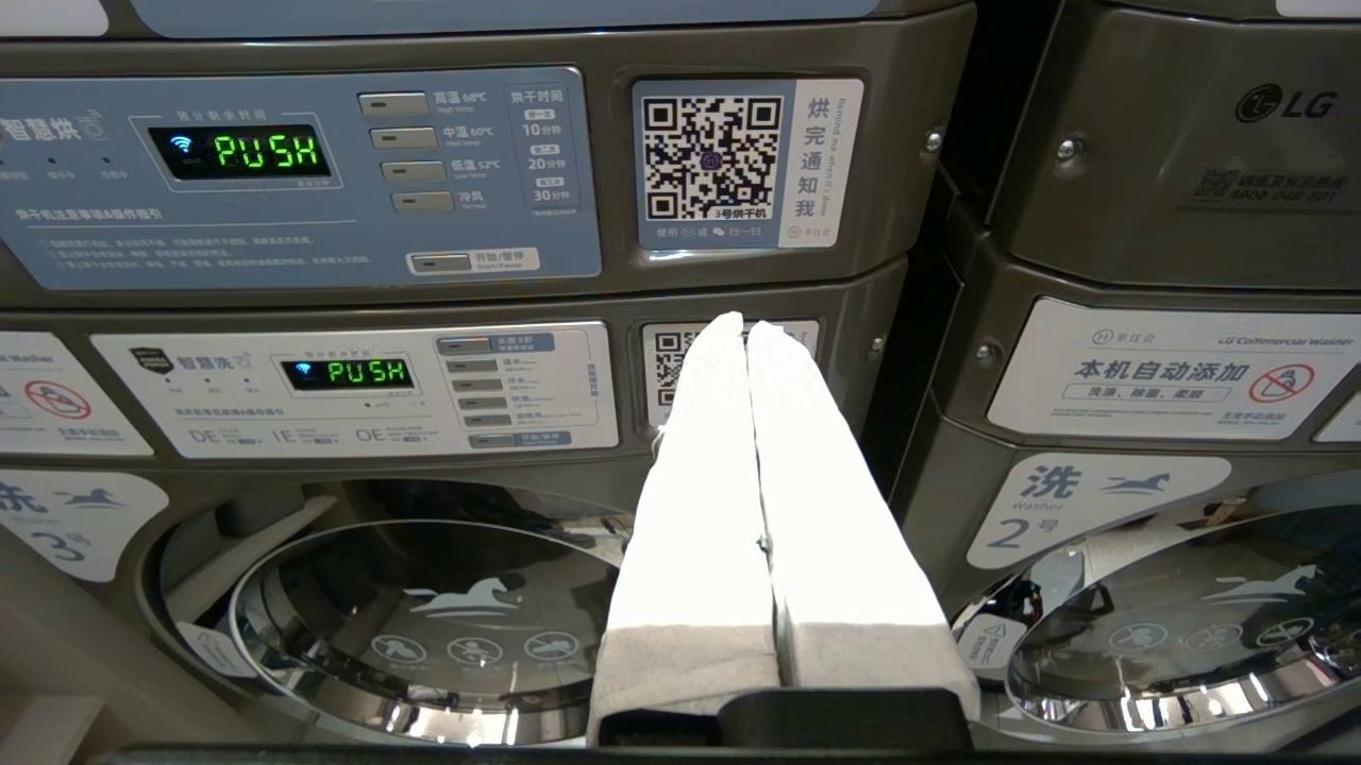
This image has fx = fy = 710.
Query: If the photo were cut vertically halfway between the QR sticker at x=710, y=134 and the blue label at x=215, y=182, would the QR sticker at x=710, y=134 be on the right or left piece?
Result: right
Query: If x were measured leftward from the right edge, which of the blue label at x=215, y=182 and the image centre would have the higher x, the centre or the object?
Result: the object
